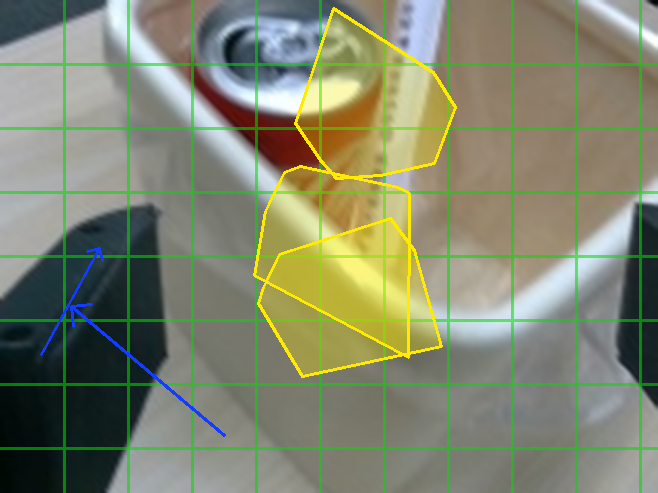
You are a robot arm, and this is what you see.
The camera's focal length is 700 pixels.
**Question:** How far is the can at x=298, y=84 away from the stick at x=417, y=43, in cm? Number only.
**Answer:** 6.0

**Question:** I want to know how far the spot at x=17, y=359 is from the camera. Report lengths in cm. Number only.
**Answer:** 6.6

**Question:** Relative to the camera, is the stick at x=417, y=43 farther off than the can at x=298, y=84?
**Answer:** yes

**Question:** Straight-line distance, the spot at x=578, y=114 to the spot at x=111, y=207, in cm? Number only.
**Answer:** 22.3

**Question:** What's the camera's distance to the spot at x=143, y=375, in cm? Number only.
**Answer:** 9.4

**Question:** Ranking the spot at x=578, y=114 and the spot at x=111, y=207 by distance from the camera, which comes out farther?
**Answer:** spot at x=111, y=207

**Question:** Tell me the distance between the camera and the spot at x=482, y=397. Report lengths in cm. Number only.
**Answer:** 18.4

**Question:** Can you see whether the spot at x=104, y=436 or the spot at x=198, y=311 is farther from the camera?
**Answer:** spot at x=198, y=311

